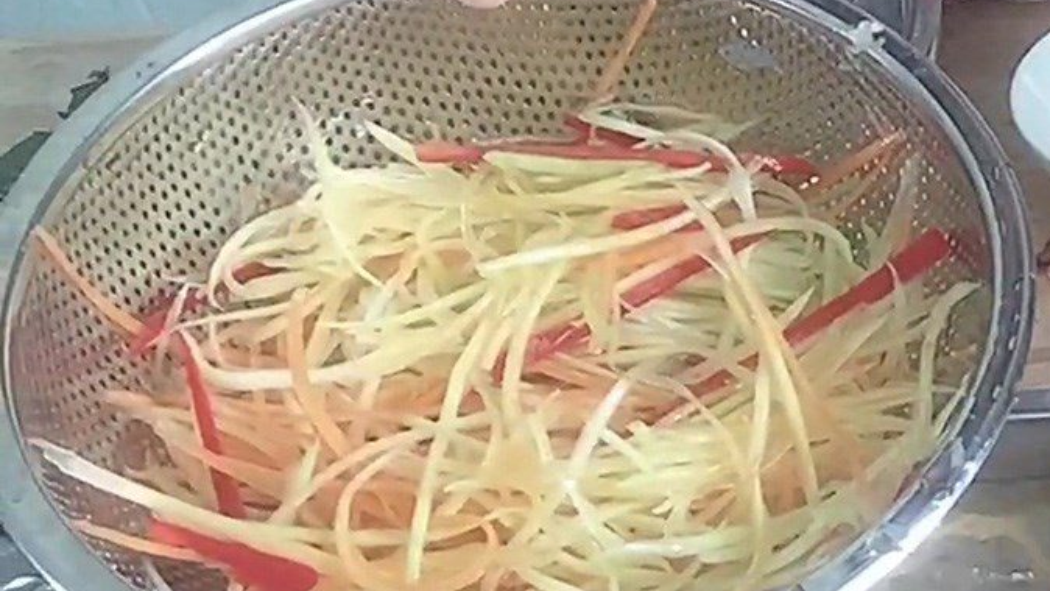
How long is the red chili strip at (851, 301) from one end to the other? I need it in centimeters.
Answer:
8.6 centimeters
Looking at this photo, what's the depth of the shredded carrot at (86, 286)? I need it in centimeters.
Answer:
80.7 centimeters
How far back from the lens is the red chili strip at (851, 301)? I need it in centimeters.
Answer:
81.2 centimeters
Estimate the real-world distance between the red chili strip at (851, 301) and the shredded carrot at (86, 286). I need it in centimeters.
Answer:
22.1 centimeters
